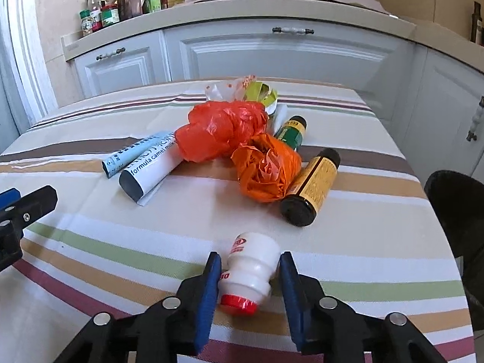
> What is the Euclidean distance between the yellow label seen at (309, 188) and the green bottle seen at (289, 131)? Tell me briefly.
Somewhere around 0.074 metres.
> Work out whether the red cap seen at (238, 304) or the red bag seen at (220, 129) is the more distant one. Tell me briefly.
It's the red bag.
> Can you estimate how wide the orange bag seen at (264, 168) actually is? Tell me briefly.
I'd estimate 0.043 metres.
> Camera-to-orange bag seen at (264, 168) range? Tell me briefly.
I'd estimate 0.136 metres.
